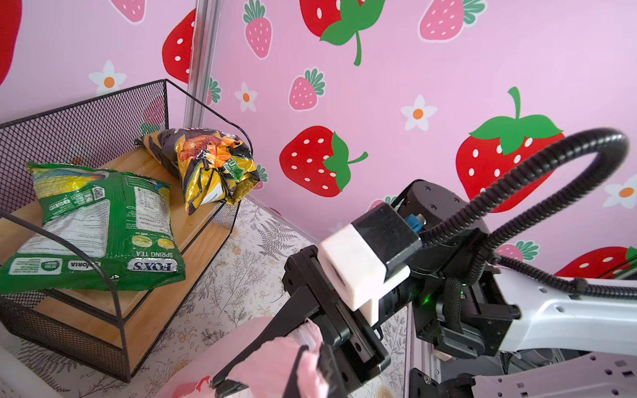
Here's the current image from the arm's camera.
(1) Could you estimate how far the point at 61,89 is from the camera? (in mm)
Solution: That's 392 mm.
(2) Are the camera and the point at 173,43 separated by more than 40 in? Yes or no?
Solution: No.
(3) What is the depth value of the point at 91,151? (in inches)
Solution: Its depth is about 12.7 in.
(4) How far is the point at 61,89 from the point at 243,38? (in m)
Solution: ~0.332 m
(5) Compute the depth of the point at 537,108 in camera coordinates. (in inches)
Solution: It's about 17.3 in away.
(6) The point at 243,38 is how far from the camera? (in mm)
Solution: It's roughly 563 mm from the lens.
